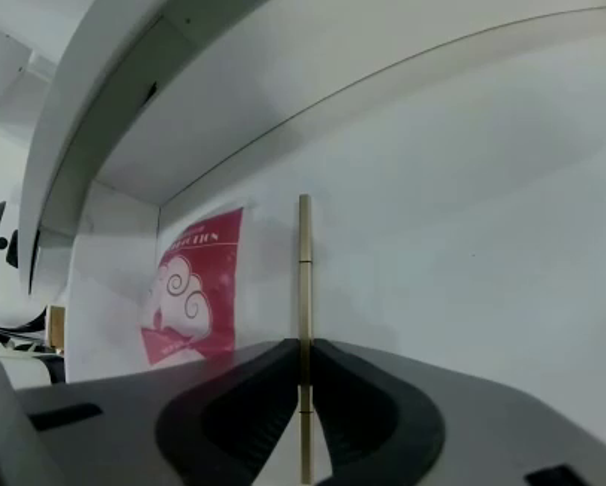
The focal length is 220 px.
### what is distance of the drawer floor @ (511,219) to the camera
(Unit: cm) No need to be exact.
8

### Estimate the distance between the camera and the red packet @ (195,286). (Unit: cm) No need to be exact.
13

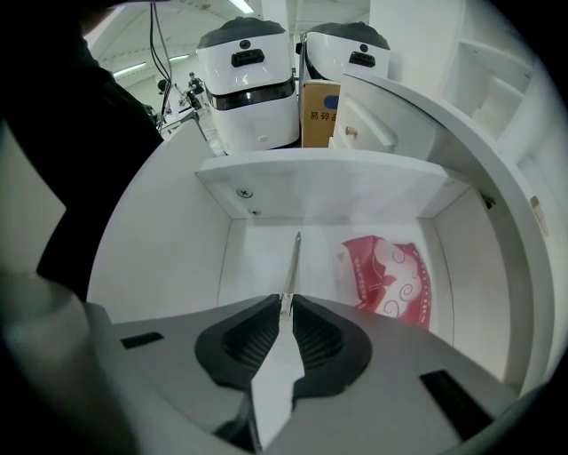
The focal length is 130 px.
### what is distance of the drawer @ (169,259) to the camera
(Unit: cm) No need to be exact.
8

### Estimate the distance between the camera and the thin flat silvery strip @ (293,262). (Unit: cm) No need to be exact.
14

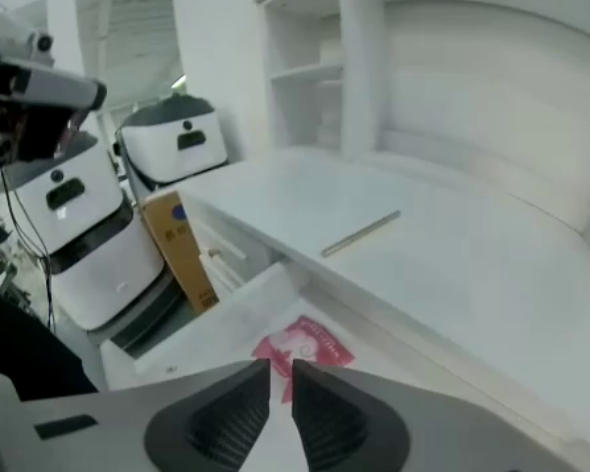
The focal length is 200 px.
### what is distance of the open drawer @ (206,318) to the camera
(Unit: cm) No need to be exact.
21

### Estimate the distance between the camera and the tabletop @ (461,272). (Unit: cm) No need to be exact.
19

